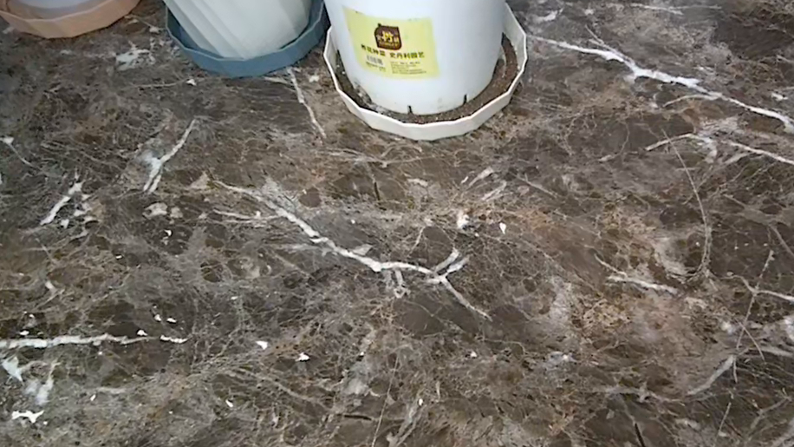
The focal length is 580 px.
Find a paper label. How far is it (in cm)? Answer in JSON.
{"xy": [389, 42], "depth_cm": 40.7}
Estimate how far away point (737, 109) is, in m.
0.488
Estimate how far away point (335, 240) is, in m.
0.421
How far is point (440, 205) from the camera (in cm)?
43.7
